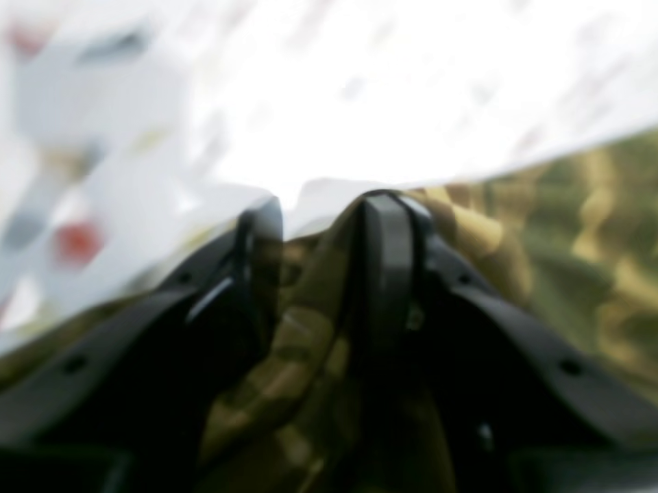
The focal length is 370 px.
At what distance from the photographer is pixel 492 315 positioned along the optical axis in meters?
0.072

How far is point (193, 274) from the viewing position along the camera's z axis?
0.088 m

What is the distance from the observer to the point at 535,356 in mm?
62

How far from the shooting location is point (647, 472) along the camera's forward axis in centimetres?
4.0

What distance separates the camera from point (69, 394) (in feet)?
0.181

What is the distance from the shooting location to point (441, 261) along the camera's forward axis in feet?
0.288
